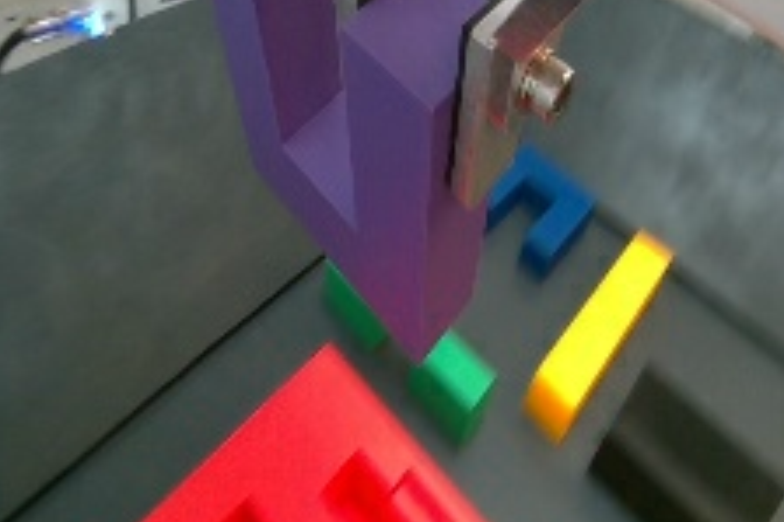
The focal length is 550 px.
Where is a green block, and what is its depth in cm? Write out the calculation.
Pixel: (453, 383)
Opposite edges: (431, 412), (480, 363)
Size in the image = √((480 - 431)² + (412 - 363)²) = 69 px
True size ≈ 5.2 cm
Depth = focal length · true size / size in the image = 550 · 5.2 / 69 = 41.4 cm
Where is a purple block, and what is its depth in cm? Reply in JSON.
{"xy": [362, 155], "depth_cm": 15.3}
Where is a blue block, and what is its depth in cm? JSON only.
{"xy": [530, 180], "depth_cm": 60.3}
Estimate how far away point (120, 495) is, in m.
0.388
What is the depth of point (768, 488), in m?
0.418
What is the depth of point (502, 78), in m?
0.112
